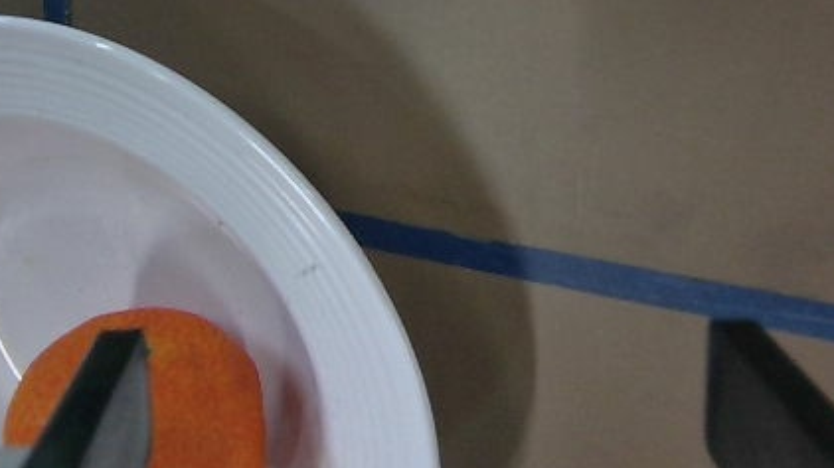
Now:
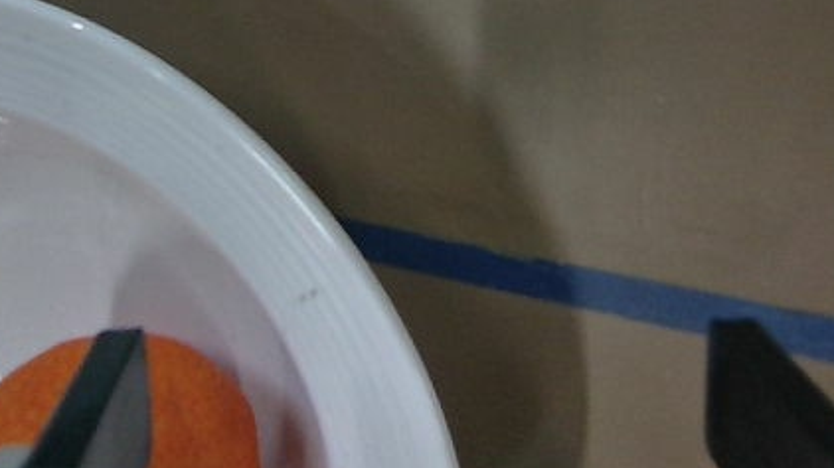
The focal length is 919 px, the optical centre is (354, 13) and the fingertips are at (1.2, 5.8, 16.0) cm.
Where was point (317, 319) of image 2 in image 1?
[316, 289]
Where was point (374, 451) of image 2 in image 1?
[362, 397]
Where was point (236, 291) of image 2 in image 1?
[245, 269]
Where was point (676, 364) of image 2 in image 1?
[608, 326]
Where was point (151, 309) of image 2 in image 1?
[170, 287]
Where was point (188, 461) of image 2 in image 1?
[209, 407]
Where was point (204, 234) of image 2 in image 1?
[219, 218]
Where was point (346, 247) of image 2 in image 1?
[341, 231]
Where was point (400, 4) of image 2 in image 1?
[381, 34]
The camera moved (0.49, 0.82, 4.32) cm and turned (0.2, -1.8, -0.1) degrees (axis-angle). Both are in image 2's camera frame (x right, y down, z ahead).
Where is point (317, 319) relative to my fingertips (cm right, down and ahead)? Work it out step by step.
Match in image 1: (316, 289)
Lens distortion: small
Without the rotation = (316, 289) rotated by (-0.2, 1.8, 0.1) degrees = (344, 292)
Parallax in x = 344 - 317 = 27 px
Pixels from centre = 344 - 354 = -10 px
Depth = (focal length × move right - pixels from centre × move ahead) / parallax = (919 × 0.49 - (-10) × 4.32) / 27 = (450.31 - (-43.2)) / 27 = 493.51 / 27 = 18.3 cm
Right of the camera = (x - centre x) × depth / focal length = (317 - 354) × 18.3 / 919 = -0.7 cm
Down from the camera = (y - centre y) × depth / focal length = (319 - 13) × 18.3 / 919 = 6.1 cm
Offset = (right, down, depth) - fingertips = (-0.7, 6.1, 18.3) - (1.2, 5.8, 16.0) = (-1.9, 0.3, 2.3) cm
Between the fingers? no
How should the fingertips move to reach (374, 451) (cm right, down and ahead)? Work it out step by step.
Match in image 1: (362, 397)
Lens distortion: small
Without the rotation = (362, 397) rotated by (-0.2, 1.8, 0.1) degrees = (390, 401)
Parallax in y = 401 - 451 = -50 px
Pixels from centre = 401 - 13 = 388 px
Depth = (focal length × move down - pixels from centre × move ahead) / parallax = (919 × 0.82 - 388 × 4.32) / (-50) = (753.58 - 1676.16) / (-50) = -922.58 / (-50) = 18.5 cm
Right of the camera = (x - centre x) × depth / focal length = (374 - 354) × 18.5 / 919 = 0.4 cm
Down from the camera = (y - centre y) × depth / focal length = (451 - 13) × 18.5 / 919 = 8.8 cm
Offset = (right, down, depth) - fingertips = (0.4, 8.8, 18.5) - (1.2, 5.8, 16.0) = (-0.8, 3.0, 2.5) cm
Between the fingers? no
